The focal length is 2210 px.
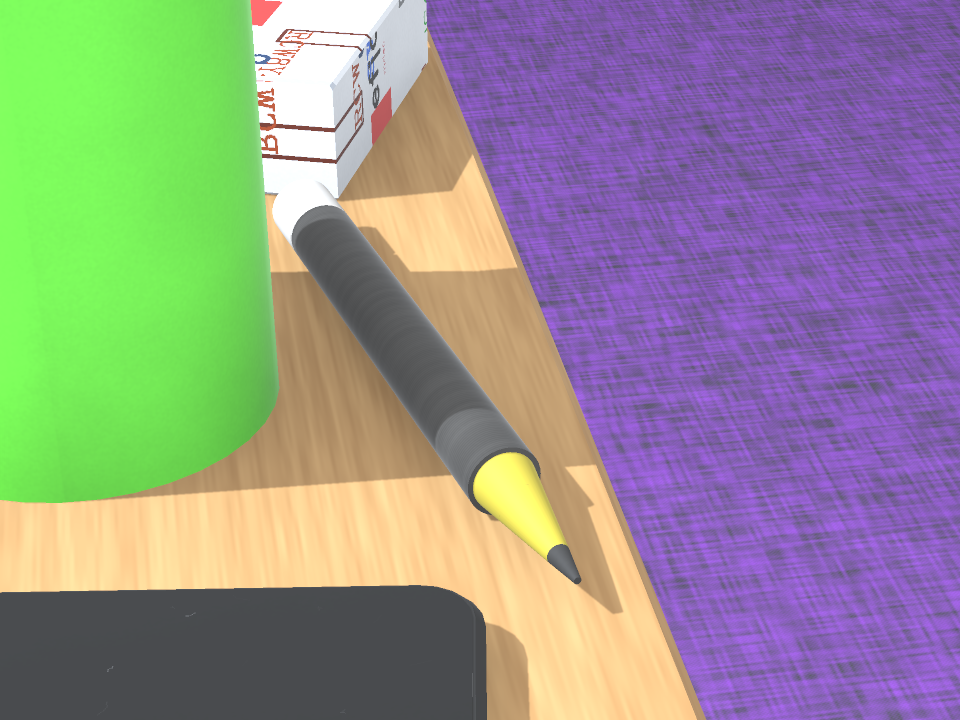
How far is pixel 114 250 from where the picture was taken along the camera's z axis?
1.170 feet

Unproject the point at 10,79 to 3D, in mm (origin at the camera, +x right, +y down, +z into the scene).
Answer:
(-72, -43, 338)

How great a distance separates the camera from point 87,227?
35.3 cm

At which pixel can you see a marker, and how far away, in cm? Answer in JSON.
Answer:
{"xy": [422, 370], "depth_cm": 38.9}

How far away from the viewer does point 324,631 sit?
33.0 centimetres

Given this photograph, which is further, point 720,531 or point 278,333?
point 720,531

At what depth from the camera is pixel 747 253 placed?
2.131m

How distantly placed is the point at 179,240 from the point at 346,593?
0.067m

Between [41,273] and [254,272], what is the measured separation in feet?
0.139

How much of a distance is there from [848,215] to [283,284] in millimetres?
1805

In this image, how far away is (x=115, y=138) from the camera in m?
0.348

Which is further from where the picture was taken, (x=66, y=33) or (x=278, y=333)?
(x=278, y=333)

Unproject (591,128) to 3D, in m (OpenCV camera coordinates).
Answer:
(0.121, -0.251, 2.396)

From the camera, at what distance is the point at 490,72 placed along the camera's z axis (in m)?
2.540

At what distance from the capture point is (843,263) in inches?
83.05

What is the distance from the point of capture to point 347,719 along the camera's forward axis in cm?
31.2

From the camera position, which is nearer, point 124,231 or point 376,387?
point 124,231

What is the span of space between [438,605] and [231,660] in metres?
0.033
